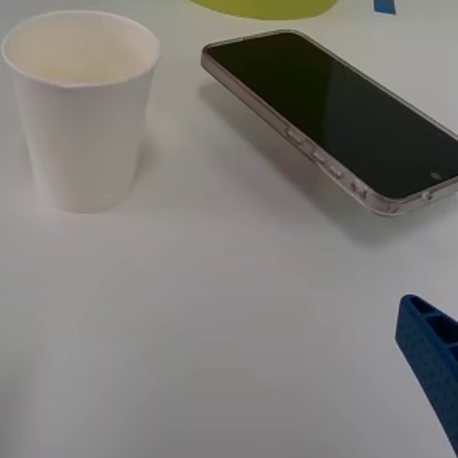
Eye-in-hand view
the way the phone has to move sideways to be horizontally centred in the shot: left.
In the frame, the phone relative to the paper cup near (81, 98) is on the right.
